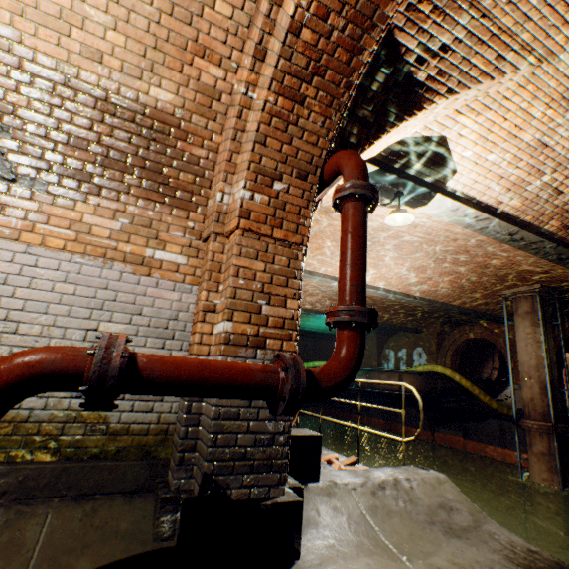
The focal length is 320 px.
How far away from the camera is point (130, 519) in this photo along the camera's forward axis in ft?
7.57

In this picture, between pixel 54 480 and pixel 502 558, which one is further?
pixel 502 558

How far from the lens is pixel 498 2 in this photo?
116 inches

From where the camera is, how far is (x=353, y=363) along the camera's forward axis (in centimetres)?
215

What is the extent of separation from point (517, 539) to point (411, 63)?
4.87m

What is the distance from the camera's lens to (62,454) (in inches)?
99.1

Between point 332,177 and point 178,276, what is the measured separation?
1.77m

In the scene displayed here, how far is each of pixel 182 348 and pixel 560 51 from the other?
16.1ft

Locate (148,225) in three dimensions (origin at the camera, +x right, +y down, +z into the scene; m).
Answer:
(-1.30, -0.56, 3.12)

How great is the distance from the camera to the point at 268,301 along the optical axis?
2755 millimetres

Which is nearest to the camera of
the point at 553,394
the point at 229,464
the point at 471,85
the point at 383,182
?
the point at 229,464

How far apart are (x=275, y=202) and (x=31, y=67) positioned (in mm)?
2262

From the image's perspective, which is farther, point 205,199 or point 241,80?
point 205,199

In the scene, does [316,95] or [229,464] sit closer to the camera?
[229,464]

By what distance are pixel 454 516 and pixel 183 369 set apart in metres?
3.27

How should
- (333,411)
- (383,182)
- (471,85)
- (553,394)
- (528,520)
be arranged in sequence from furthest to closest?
1. (333,411)
2. (528,520)
3. (553,394)
4. (383,182)
5. (471,85)

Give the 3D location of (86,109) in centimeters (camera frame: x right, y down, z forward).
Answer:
(-174, -154, 292)

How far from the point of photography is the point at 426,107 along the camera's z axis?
3.71 meters

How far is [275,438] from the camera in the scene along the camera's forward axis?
2518mm

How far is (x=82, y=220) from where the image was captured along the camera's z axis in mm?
2905

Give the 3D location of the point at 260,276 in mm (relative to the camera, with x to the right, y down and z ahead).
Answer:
(-201, -67, 2777)

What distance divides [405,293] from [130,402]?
1008cm

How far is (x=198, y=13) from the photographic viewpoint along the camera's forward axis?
2.83 meters
